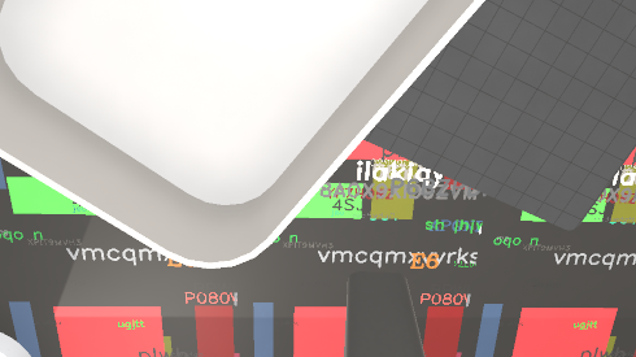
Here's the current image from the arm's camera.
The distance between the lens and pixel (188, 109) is 42.1 cm.
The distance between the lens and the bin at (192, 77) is 41.2 cm.
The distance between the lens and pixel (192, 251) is 39.0 cm.
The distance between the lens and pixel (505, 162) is 44.4 cm.
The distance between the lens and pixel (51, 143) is 38.4 cm.
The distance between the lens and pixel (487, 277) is 48.6 cm.
